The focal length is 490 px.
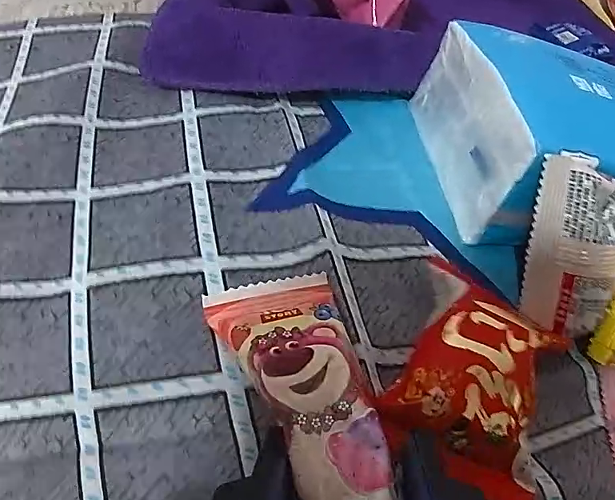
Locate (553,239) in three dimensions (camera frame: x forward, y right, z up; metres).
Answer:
(0.147, 0.080, 0.005)

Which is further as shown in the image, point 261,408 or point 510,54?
point 510,54

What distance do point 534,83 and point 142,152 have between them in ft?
0.481

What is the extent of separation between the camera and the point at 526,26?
347 mm

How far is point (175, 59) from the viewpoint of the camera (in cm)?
19.8

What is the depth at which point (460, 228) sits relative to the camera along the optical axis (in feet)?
0.601

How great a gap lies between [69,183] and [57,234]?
0.077 feet

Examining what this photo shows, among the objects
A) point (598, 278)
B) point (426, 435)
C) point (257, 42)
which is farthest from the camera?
point (257, 42)

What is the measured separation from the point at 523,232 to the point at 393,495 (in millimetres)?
119

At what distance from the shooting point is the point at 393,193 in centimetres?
18.9

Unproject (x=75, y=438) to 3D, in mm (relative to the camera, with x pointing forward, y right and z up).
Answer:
(111, -61, -47)

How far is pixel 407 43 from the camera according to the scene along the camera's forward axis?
203 mm

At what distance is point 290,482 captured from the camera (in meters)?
0.097

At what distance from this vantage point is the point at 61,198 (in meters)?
0.158

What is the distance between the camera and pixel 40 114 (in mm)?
180

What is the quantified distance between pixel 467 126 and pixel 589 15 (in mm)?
323

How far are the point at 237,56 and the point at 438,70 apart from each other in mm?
86

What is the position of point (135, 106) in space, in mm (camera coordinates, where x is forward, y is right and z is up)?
(193, -72, 61)

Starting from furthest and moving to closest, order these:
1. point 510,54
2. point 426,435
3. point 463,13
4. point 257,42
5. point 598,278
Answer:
point 463,13, point 257,42, point 510,54, point 598,278, point 426,435

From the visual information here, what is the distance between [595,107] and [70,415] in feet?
0.670

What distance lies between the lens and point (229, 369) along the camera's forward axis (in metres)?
0.132

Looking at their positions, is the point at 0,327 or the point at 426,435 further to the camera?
the point at 0,327

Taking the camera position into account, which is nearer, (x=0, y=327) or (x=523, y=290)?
(x=0, y=327)
